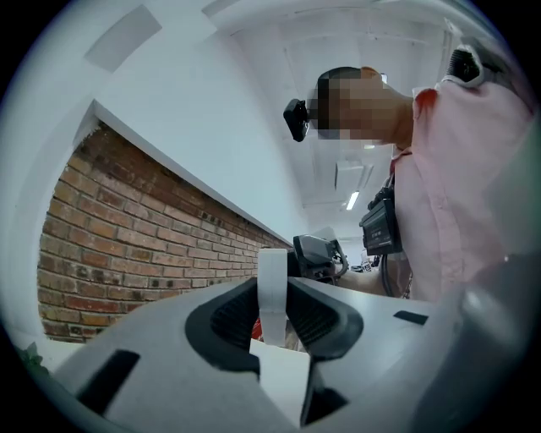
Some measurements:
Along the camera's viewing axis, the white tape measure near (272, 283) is 10 centimetres out.
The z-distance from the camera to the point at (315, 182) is 303 centimetres.
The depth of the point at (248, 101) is 97 centimetres.
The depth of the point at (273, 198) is 147 centimetres.
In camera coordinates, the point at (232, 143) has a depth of 78 centimetres.
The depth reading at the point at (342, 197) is 346 centimetres.
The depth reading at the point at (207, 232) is 75 centimetres.
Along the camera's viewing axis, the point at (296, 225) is 271 centimetres out.
